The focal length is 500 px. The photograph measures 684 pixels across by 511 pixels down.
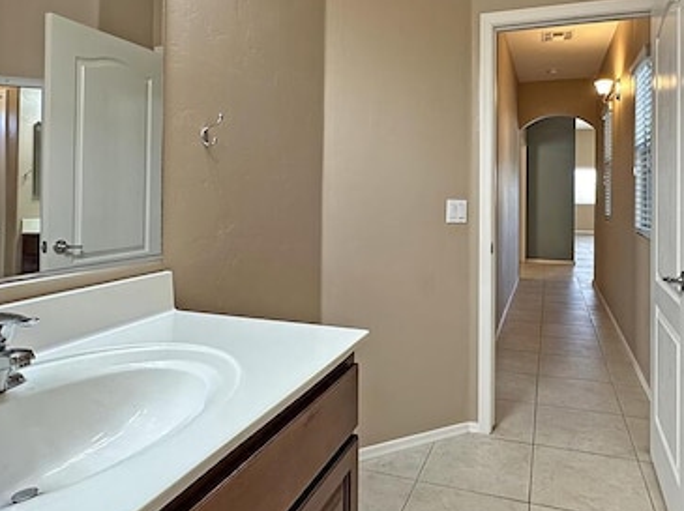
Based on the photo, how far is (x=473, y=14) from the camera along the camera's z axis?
89.1 inches

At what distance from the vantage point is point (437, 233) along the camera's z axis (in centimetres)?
235

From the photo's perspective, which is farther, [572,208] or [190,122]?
[572,208]

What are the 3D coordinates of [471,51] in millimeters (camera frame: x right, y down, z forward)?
(636, -1000, 2270)

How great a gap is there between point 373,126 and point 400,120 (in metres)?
0.14

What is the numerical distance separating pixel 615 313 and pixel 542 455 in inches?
99.5

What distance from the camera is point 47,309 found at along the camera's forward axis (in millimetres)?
1076

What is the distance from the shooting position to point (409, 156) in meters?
2.24

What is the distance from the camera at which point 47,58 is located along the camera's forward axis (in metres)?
1.04

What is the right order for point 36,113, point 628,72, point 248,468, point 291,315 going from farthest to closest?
point 628,72
point 291,315
point 36,113
point 248,468

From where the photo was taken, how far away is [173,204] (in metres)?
1.38

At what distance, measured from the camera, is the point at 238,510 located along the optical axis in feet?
2.47

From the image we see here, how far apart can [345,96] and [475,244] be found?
3.11 feet

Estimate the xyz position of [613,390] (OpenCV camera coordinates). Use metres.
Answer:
(1.64, 0.79, 2.94)

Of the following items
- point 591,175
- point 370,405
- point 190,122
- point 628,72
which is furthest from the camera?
point 591,175

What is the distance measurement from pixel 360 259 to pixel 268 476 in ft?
4.74

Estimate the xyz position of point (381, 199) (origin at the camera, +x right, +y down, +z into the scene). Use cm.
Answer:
(19, -26, 221)

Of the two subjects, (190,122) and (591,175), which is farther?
(591,175)

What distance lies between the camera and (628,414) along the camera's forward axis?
104 inches

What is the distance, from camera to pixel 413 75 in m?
2.20

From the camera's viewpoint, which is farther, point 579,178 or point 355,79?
point 579,178

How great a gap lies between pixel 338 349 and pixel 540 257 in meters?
7.94

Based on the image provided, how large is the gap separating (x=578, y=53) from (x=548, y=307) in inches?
104
